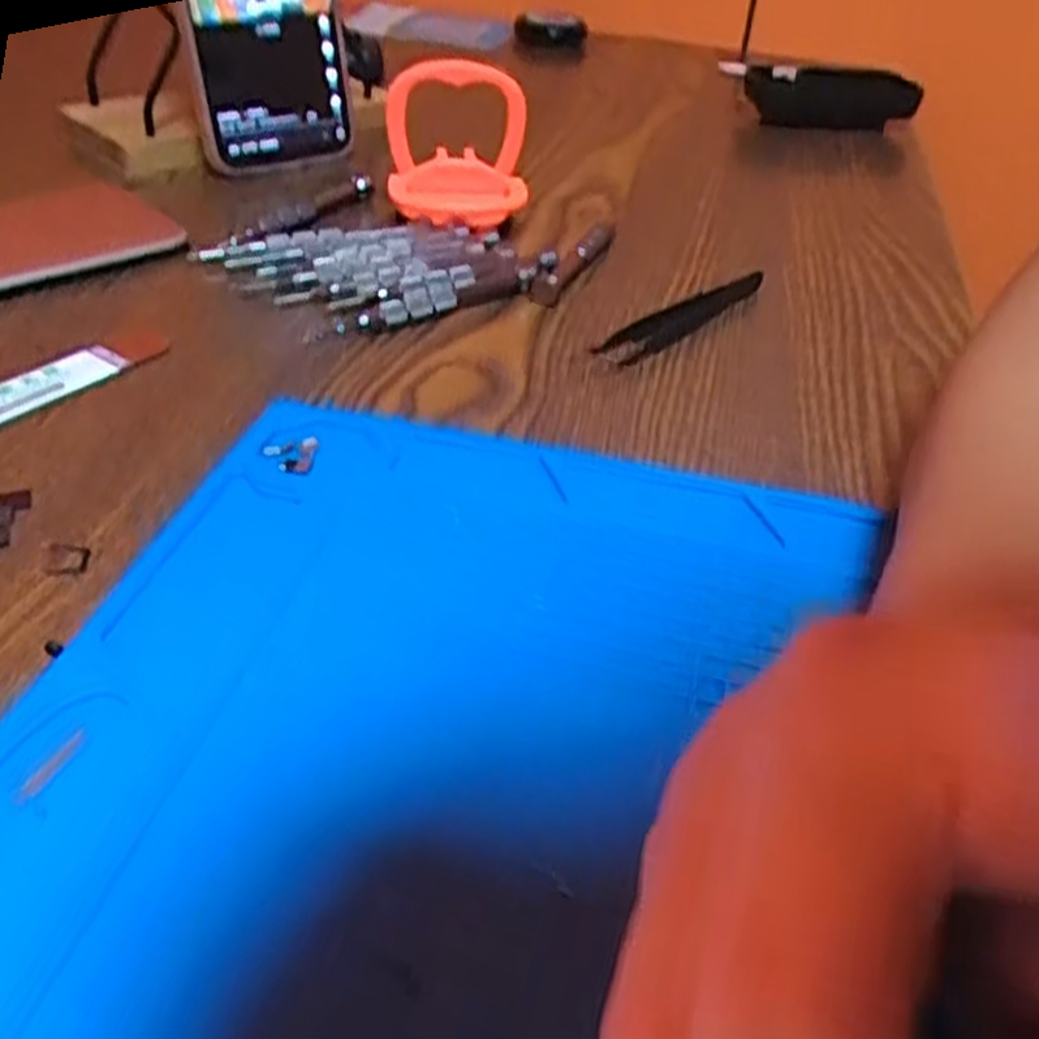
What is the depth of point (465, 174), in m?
0.430
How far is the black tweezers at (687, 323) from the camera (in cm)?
40.4
